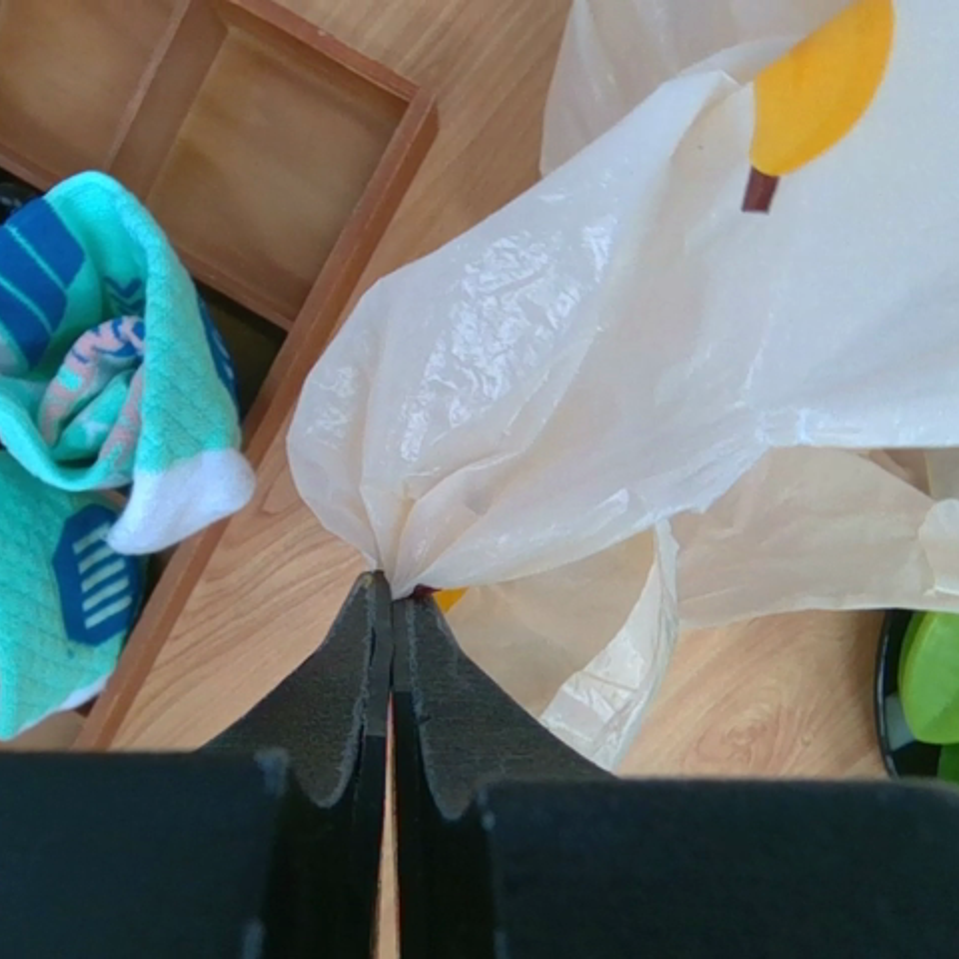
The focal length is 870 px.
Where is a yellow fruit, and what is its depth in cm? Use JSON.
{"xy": [814, 88], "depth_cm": 14.6}
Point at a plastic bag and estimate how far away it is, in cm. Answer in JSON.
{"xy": [880, 248], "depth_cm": 14.9}
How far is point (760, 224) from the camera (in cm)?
15.1
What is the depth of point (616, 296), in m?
0.151
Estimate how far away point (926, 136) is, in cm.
14.5
